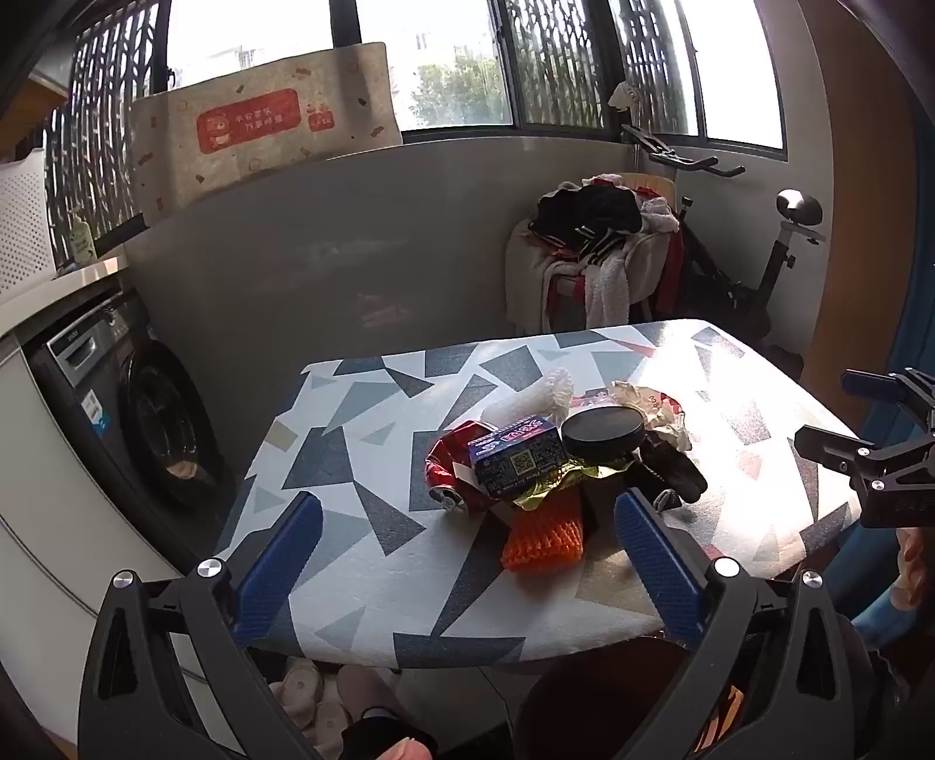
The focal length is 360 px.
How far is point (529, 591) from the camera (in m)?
0.297
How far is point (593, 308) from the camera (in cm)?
109.0
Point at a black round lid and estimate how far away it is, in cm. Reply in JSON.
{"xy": [605, 434], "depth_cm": 33.7}
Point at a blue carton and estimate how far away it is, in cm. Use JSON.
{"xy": [511, 458], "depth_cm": 31.8}
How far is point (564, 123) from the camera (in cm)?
140.2
